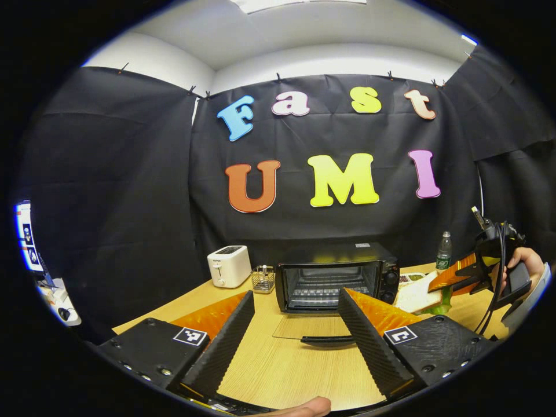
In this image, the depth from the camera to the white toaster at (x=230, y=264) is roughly 66.4 cm.
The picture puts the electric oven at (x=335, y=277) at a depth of 62.0 cm.
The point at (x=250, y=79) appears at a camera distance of 108.6 cm.
